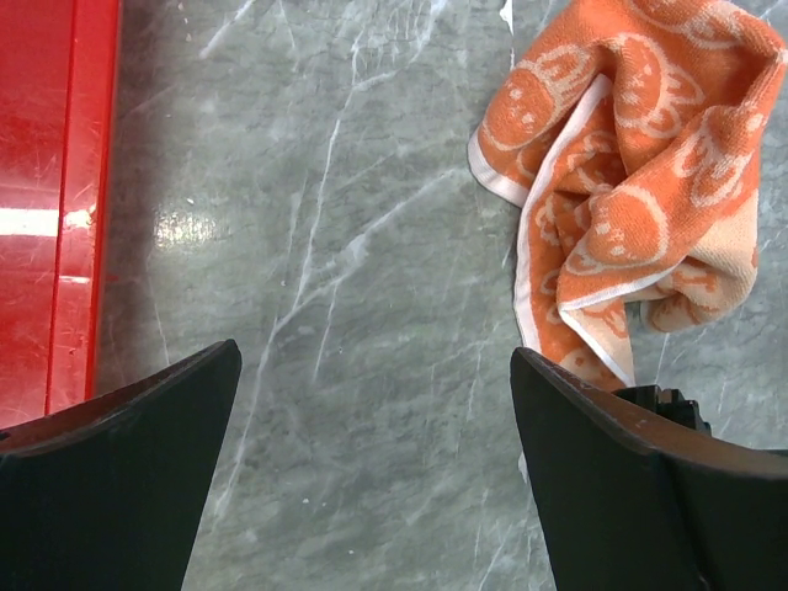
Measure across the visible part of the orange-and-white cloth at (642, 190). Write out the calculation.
Actual size ≈ 15.4 cm
Edge pixels: (472, 166), (756, 207)
Size in the image = √((756 - 472)² + (207 - 166)²) = 287 px
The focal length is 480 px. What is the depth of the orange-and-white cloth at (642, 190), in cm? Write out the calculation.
Distance from the camera = focal length · actual size / size in the image = 480 · 15.4 / 287 = 25.8 cm
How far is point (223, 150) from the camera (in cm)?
25.6
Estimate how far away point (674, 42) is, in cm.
22.4
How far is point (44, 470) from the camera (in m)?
0.068
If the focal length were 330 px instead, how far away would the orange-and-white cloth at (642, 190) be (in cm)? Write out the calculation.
Distance from the camera = focal length · actual size / size in the image = 330 · 15.4 / 287 = 17.7 cm
